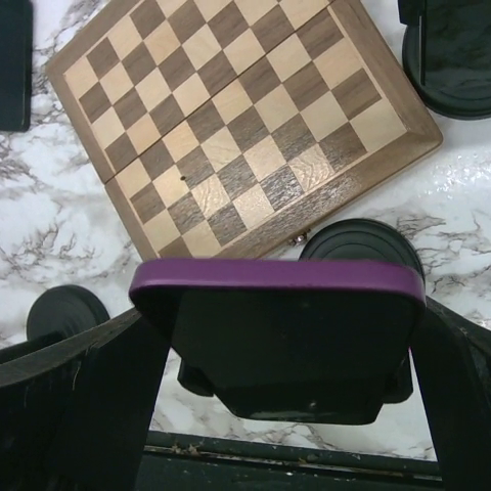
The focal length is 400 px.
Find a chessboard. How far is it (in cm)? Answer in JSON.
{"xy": [233, 120], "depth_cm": 35.2}
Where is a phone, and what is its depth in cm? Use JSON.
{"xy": [6, 19], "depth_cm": 44.3}
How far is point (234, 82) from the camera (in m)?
0.349
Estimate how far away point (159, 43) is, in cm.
36.8
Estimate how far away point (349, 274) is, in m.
0.084
